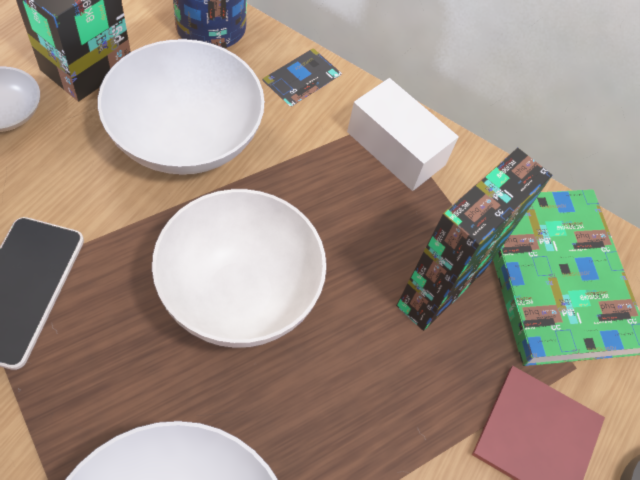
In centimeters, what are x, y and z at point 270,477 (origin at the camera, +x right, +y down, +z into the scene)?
(-3.9, 18.9, 54.7)

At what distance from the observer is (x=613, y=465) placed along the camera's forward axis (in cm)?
64.8

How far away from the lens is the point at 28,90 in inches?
30.41

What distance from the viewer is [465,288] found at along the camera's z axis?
2.309ft

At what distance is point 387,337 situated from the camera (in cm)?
68.3

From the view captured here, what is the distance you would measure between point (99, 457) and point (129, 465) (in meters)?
0.033

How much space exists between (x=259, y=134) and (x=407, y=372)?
31.9 cm

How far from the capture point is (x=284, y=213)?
0.678 metres

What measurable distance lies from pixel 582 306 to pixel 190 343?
1.287 feet

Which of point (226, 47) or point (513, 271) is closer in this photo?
point (513, 271)

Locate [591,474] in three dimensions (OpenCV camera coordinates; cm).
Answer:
(25.3, 21.9, 64.1)

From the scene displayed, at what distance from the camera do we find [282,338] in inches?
26.38

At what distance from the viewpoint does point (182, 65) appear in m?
0.787

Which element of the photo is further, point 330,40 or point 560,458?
point 330,40

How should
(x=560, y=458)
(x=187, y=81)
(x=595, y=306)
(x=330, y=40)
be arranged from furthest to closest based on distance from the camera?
1. (x=330, y=40)
2. (x=187, y=81)
3. (x=595, y=306)
4. (x=560, y=458)

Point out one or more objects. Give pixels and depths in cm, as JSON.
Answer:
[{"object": "bowl", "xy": [181, 106], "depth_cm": 79.3}]

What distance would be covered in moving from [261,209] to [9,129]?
0.292 meters

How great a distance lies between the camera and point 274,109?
81.2 centimetres
